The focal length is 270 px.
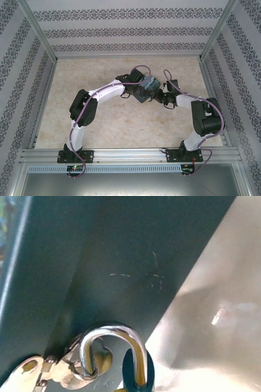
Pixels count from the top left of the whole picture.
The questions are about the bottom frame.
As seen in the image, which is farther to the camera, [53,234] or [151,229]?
[151,229]

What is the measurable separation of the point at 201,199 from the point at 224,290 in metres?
0.036

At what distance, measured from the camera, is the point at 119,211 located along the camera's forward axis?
0.203ft

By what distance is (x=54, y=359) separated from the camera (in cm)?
7.8

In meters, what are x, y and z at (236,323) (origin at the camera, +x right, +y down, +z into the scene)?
(0.039, 0.011, 0.098)

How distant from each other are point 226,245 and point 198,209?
0.021m

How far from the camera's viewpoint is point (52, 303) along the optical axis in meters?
0.064

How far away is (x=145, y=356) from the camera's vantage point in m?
0.089

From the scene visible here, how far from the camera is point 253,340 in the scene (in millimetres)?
95

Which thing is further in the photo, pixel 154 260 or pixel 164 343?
pixel 164 343

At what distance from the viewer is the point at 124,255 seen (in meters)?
0.074

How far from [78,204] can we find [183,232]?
45mm

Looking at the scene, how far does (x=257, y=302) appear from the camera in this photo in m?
0.093

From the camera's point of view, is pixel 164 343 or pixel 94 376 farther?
pixel 164 343

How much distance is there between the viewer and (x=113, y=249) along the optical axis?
0.069 meters

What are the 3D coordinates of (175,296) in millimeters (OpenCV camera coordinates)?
(19, 1, 115)

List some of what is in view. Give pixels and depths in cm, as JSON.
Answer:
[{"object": "silver hasp", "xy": [50, 375], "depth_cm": 8.1}]
